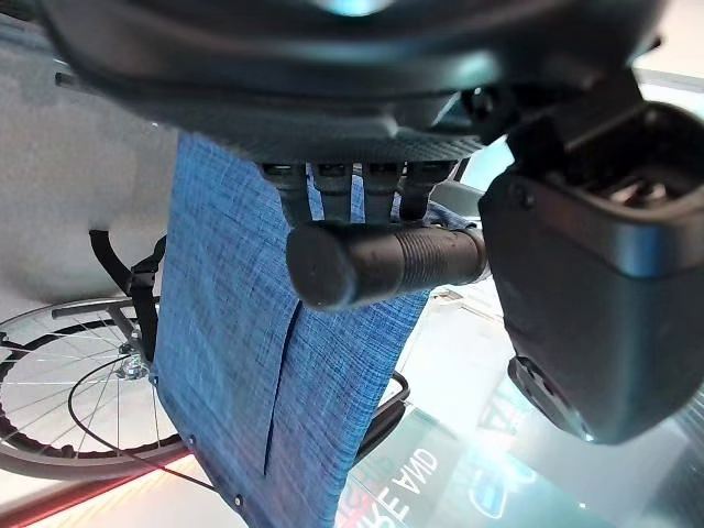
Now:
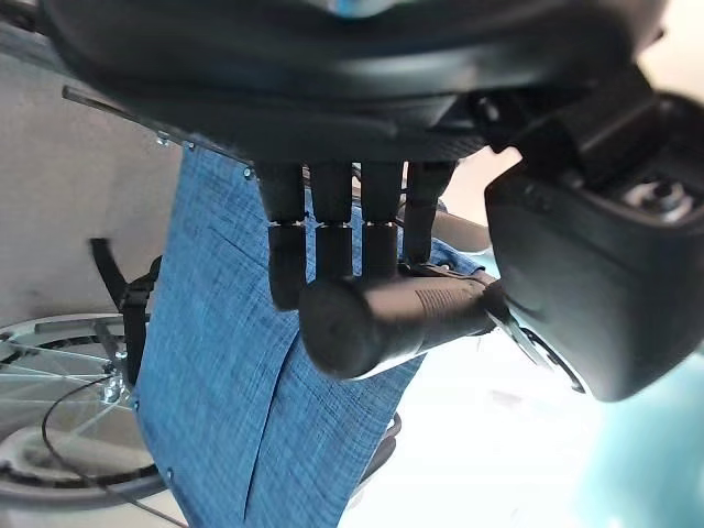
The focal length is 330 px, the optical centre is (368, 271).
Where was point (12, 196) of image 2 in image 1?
[18, 190]
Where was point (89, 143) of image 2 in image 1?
[87, 134]
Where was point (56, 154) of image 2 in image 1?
[56, 147]
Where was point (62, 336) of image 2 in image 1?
[77, 321]
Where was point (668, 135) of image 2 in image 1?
on the gripper
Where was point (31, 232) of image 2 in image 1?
[38, 224]
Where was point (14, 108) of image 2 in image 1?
[13, 103]
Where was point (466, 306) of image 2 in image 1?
moved
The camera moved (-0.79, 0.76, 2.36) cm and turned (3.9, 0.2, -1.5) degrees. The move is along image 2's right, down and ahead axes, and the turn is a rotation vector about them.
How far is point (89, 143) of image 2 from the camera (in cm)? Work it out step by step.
In image 1: (87, 134)
Lens distortion: small
Corrected for the turn = (87, 134) rotated by (-3.9, -0.2, 1.5) degrees = (96, 152)
Disparity in y = 152 − 143 = 9 px, too small to triangulate
Estimated depth ≈ 58.5 cm
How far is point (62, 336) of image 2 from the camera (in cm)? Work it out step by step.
In image 1: (77, 321)
Lens distortion: small
Corrected for the turn = (77, 321) rotated by (-3.9, -0.2, 1.5) degrees = (70, 337)
Disparity in x = 70 − 62 = 8 px, too small to triangulate
Estimated depth ≈ 64.9 cm
